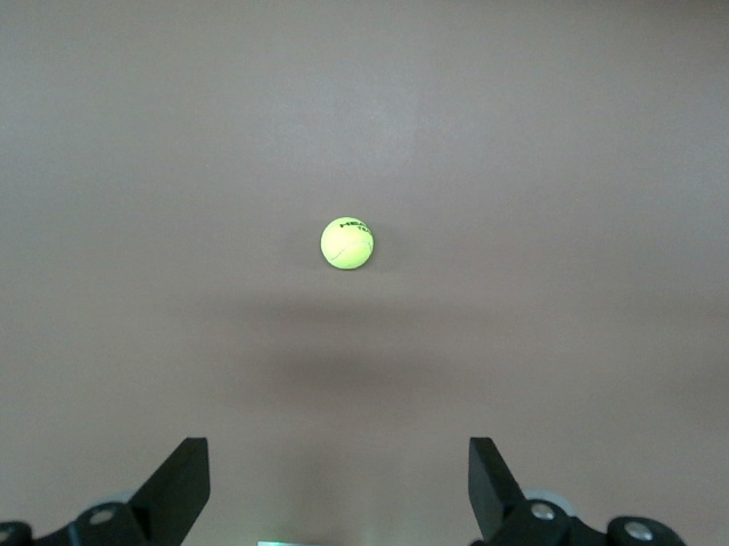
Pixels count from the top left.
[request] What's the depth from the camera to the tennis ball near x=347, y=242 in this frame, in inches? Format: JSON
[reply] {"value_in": 21.2}
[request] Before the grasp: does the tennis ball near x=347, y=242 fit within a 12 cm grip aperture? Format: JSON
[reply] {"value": true}
